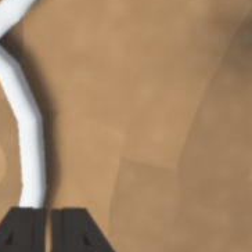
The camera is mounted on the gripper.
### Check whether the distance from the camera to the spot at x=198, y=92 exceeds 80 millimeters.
Yes.

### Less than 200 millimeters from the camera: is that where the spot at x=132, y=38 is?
Yes.

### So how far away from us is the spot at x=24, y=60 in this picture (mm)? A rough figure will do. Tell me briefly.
Looks like 152 millimeters.

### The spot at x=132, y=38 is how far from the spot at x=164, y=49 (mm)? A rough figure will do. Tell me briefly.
About 9 millimeters apart.

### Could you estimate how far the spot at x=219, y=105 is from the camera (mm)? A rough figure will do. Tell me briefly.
About 162 millimeters from the camera.

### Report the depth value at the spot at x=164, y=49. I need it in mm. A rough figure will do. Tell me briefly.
Estimated at 155 millimeters.

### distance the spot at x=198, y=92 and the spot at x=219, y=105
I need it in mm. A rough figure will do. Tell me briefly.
I get 7 millimeters.

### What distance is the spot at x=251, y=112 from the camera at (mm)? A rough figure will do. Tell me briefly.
Depth: 164 millimeters.

